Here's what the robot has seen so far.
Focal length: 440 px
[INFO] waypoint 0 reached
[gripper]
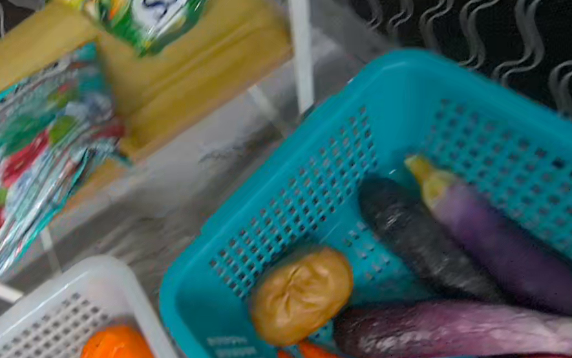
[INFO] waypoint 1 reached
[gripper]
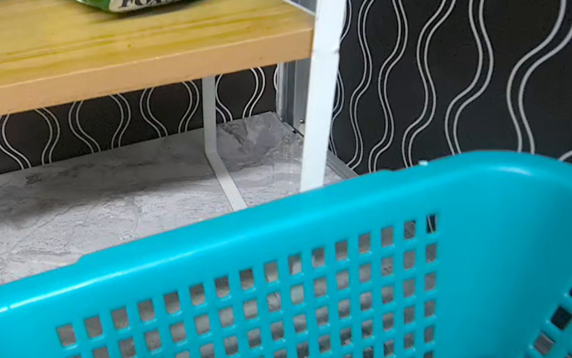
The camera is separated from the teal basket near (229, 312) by 0.177 m.
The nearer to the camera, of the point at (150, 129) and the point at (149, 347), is the point at (149, 347).
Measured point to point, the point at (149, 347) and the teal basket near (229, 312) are 0.035 m apart.
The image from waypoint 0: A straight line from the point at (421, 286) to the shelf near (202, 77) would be 0.233 m long.
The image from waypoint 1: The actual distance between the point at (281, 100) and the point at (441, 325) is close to 0.350 m.
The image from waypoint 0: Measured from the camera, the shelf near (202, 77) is 0.304 m away.
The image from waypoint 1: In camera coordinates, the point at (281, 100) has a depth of 0.531 m.
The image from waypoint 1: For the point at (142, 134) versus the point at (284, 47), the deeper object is the point at (142, 134).
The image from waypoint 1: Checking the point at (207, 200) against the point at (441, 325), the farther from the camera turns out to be the point at (207, 200).
